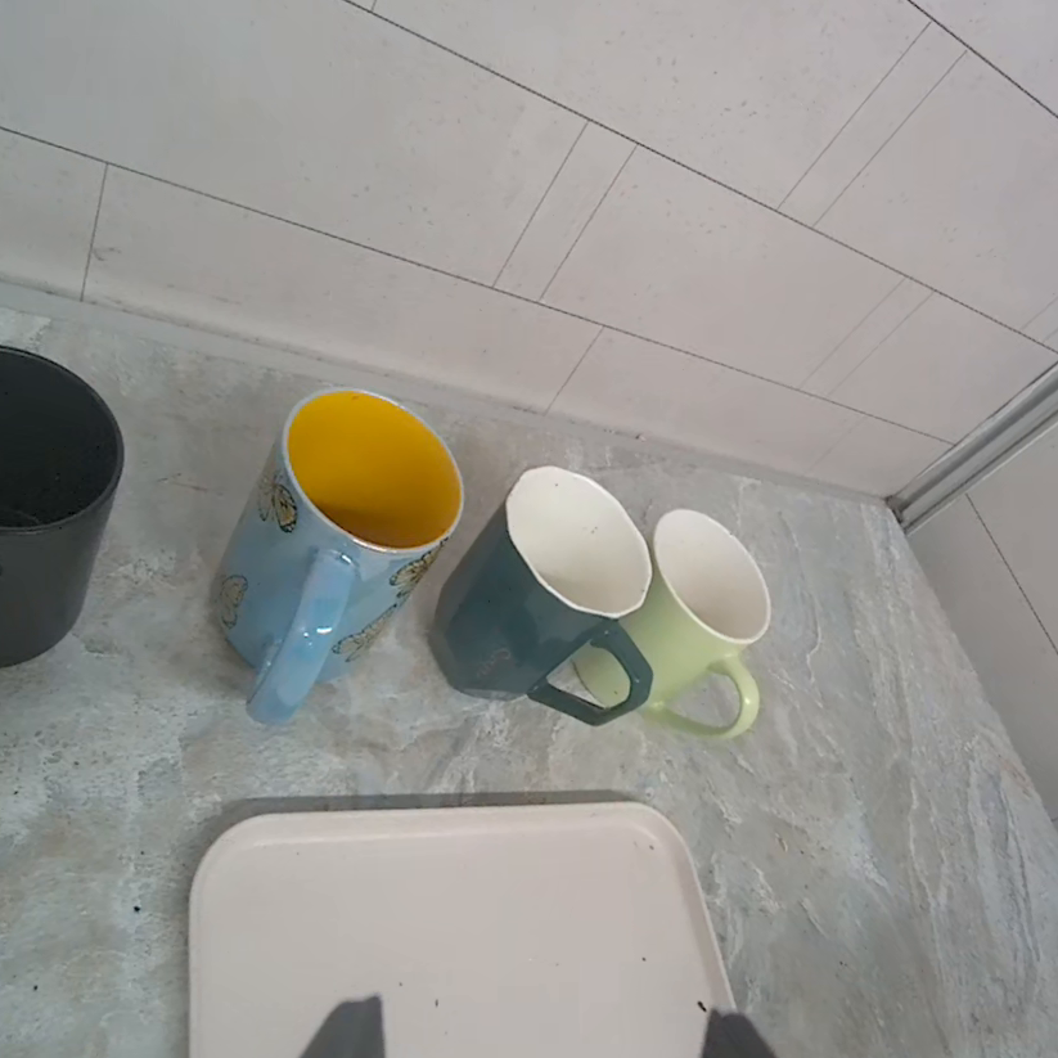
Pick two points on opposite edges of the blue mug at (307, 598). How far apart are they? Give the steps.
Physical span ≈ 14.4 cm
Edge pixels: (251, 712), (403, 408)
Span in the image = √((403 - 251)² + (712 - 408)²) = 340 px
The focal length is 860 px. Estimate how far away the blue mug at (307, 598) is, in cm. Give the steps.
Depth = focal length × physical span / span in the image = 860 × 14.4 / 340 = 36.4 cm
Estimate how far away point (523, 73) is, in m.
0.475
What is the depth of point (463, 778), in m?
0.452
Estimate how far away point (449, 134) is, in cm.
49.2
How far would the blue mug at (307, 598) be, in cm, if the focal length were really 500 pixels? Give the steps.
Depth = focal length × physical span / span in the image = 500 × 14.4 / 340 = 21.2 cm
